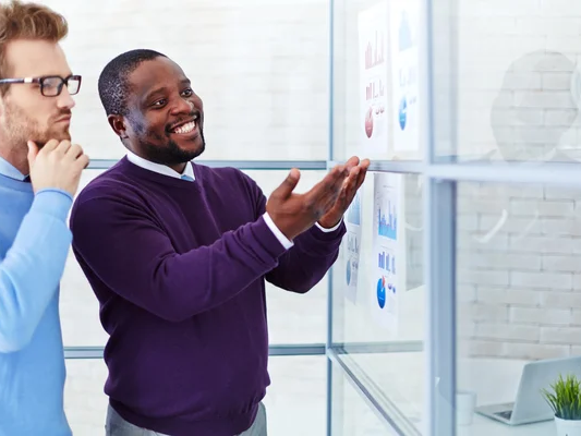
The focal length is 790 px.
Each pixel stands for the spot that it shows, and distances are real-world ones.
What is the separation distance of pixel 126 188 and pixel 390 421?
0.77m

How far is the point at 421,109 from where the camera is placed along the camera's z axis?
4.98 feet

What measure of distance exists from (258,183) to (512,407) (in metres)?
1.55

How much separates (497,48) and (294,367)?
67.6 inches

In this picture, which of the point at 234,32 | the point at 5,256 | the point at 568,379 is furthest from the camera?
the point at 234,32

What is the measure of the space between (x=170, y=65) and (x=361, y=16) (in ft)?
1.91

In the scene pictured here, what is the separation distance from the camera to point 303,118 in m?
2.60

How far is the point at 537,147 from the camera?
1.06m

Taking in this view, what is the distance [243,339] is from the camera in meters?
1.71

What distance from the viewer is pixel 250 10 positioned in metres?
2.60

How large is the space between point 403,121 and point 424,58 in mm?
201

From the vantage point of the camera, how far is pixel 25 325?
49.4 inches

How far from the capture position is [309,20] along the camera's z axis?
259 cm

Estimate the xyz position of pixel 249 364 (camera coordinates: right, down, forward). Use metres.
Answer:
(-0.09, 0.32, 1.71)

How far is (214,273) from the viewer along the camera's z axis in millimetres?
1454

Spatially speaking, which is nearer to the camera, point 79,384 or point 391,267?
point 391,267

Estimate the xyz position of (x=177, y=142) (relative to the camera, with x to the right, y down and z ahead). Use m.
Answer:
(-0.25, -0.16, 1.73)

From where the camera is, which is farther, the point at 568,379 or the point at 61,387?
the point at 61,387

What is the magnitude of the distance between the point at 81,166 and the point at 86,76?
4.25 feet

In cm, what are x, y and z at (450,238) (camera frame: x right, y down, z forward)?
(28, 4, 140)

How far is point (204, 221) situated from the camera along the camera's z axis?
5.73 feet

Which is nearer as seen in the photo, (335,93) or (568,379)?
(568,379)

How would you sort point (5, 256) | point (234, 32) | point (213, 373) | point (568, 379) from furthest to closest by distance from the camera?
1. point (234, 32)
2. point (213, 373)
3. point (5, 256)
4. point (568, 379)
